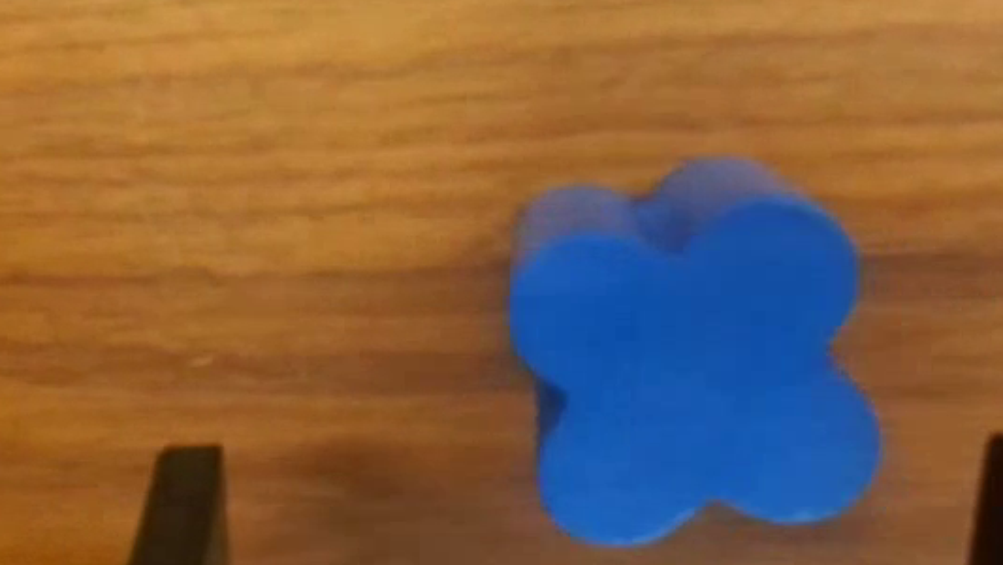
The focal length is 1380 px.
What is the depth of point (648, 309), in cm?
15.8
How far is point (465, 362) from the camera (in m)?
0.195
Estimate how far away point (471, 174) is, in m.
0.189
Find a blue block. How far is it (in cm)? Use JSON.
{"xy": [682, 287], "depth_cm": 15.7}
